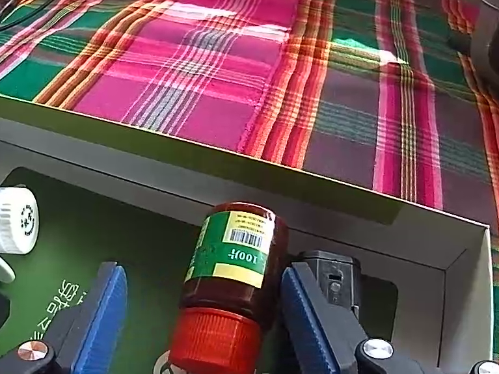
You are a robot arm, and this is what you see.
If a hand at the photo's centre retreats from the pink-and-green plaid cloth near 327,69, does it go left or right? Left
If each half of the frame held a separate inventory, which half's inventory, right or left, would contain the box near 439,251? Right
